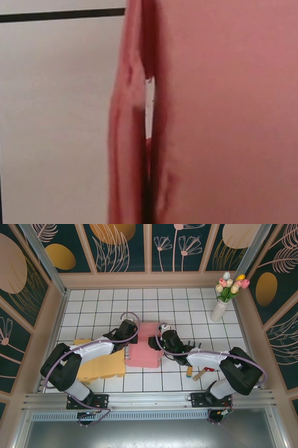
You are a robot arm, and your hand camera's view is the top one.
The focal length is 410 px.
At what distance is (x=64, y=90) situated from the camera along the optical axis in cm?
17.4

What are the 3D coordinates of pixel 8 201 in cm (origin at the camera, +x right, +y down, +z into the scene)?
(-5.5, 3.5, 15.9)

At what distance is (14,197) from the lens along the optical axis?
0.160m

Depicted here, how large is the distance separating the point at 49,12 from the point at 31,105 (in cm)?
4.4

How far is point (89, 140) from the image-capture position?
170mm

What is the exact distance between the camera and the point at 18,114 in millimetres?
169

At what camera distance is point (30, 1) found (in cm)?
18.3

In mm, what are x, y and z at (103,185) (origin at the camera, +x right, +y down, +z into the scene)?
(-18, 30, 166)

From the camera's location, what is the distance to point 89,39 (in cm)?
18.2

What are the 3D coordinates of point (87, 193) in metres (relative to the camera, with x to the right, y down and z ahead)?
(-0.025, 0.033, 0.164)

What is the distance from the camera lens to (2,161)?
0.534 ft

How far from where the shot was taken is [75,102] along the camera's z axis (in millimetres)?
173

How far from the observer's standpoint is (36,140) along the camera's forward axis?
0.547ft
